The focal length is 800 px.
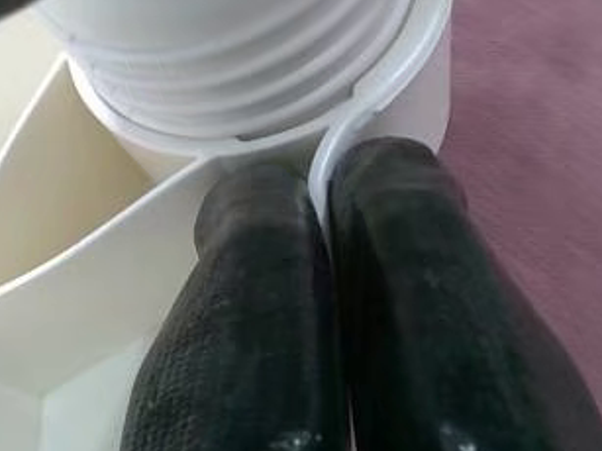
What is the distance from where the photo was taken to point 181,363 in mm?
63

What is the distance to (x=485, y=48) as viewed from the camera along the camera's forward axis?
201 mm

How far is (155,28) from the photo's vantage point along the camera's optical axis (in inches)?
3.18

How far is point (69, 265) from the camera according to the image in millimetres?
117

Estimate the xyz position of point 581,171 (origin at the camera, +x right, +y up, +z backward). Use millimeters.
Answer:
(64, 13, -183)

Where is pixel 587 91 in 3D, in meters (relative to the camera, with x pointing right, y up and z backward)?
(0.069, 0.032, -0.191)

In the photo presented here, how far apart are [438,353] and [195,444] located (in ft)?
0.062

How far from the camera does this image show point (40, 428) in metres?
0.150

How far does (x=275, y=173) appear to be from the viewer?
0.086 m

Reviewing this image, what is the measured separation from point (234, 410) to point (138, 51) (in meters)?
0.043

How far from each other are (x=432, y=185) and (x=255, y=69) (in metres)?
0.024

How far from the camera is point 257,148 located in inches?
3.79

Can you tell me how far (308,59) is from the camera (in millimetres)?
90

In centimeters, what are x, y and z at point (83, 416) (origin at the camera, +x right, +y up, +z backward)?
(-4.0, -3.5, -14.8)

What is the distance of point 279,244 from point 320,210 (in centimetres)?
1.6

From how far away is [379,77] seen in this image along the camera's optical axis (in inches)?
3.76

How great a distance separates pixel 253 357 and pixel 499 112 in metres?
0.147
